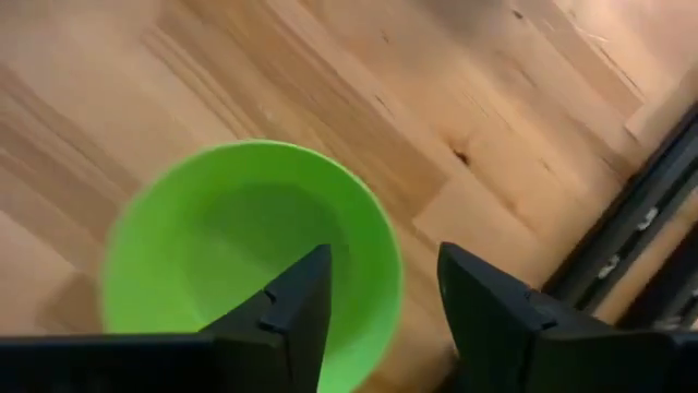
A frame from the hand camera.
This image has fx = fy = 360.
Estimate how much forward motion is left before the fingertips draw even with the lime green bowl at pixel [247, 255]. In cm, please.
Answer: I'd say 6.8 centimeters.
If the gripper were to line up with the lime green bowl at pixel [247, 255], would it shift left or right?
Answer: Looks like left.
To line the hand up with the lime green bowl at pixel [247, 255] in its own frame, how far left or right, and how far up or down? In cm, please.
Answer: The gripper should go 6.8 centimeters to the left and 3.8 centimeters down.
